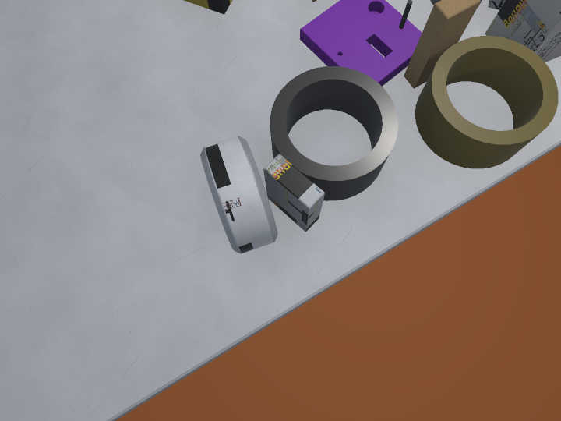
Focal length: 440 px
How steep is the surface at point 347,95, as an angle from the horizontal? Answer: 90°
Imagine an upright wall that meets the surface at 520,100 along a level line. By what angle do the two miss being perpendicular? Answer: 90°
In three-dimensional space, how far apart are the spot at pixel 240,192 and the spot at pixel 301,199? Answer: 1.7 in
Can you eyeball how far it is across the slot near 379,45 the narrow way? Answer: 0.4 in
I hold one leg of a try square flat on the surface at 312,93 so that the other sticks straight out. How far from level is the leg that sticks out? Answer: 0°
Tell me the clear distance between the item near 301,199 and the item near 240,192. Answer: 0.2 in
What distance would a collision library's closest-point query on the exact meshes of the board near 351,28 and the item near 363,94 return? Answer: 0.3 in
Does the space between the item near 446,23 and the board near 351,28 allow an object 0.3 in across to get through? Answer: No
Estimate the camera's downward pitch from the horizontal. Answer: 73°
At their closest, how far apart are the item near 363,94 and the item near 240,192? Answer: 0.8 in
